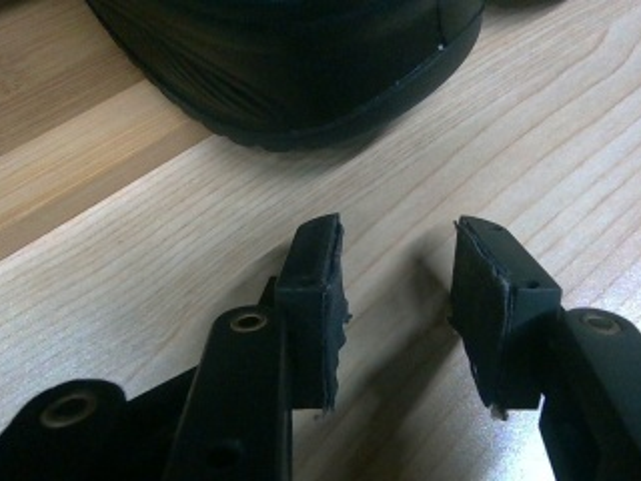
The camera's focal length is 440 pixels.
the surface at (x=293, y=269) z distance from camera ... 77 millimeters.
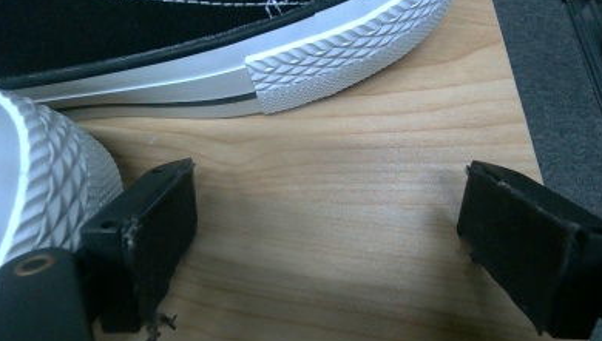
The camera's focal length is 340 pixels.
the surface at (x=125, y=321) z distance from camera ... 62 millimeters.
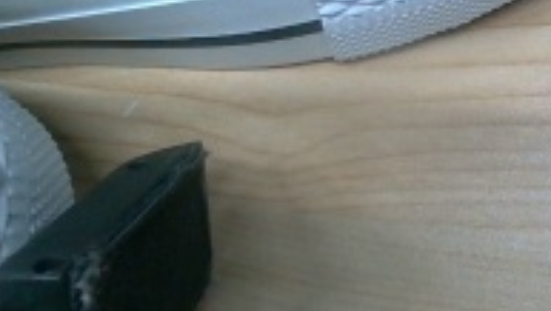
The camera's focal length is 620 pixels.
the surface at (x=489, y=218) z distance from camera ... 100 millimeters.
